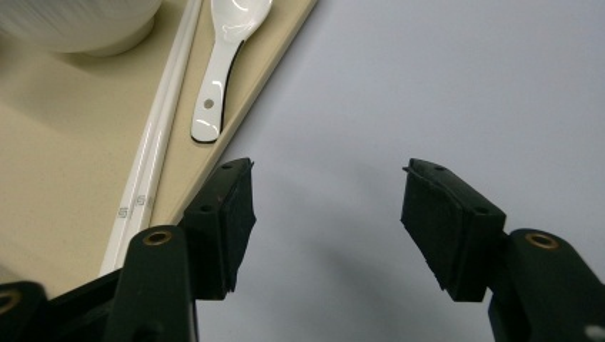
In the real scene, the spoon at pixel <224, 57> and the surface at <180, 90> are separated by 3.8 centimetres, point to point.
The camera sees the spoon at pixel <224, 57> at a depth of 20.9 centimetres.
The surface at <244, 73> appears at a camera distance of 21.3 centimetres.
